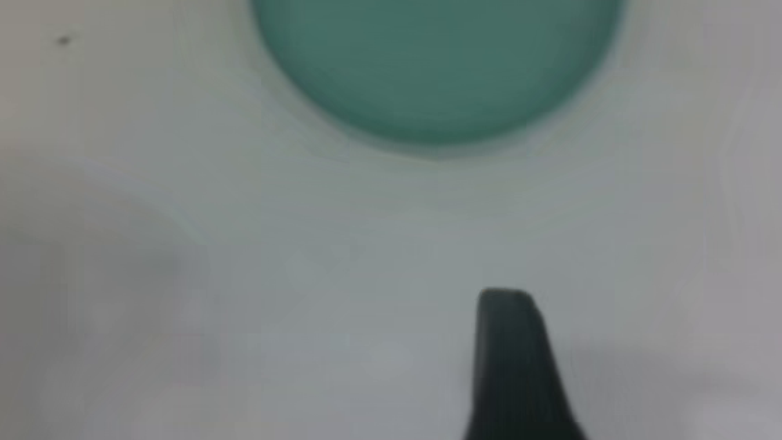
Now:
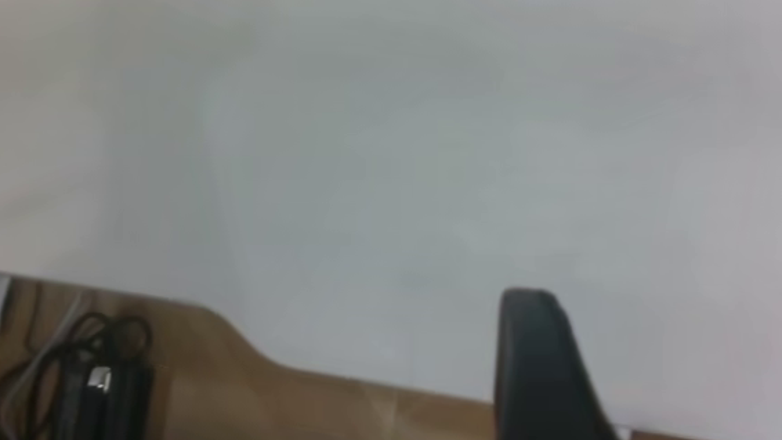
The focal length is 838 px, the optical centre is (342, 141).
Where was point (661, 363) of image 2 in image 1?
out of view
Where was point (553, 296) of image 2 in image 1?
on the gripper
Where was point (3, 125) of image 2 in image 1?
out of view
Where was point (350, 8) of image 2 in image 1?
[250, 177]
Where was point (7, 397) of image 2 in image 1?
out of view
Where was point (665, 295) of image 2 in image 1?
out of view
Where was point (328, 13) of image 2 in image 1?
[225, 179]
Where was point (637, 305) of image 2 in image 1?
out of view
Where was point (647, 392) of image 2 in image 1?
out of view
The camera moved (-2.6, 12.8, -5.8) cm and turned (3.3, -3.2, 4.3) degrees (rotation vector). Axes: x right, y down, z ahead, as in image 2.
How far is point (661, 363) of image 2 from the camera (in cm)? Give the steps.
Match in image 1: out of view, so can't triangulate
Estimated depth ≈ 42.2 cm
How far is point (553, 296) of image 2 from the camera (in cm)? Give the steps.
Match in image 1: it moves with the camera, so can't triangulate
Estimated depth ≈ 43.9 cm
